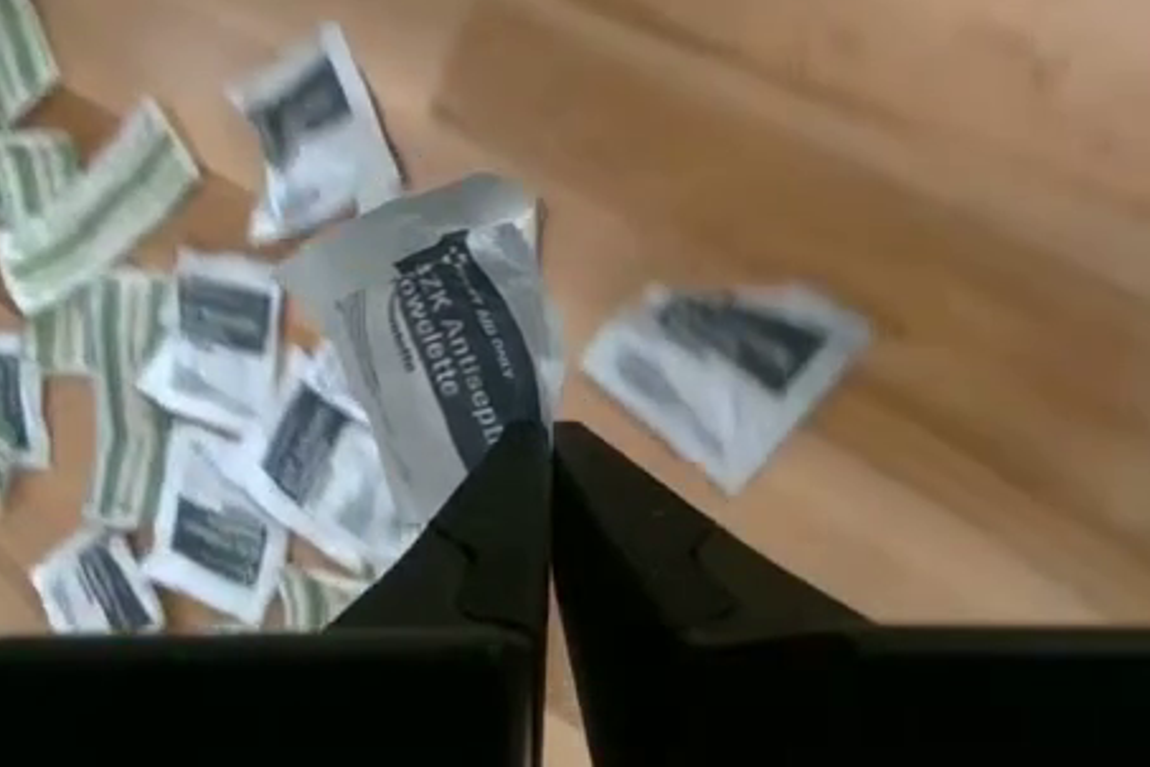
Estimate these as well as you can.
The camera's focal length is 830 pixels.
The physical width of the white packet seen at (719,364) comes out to 4.5 cm.
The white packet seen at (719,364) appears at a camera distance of 20.1 cm.
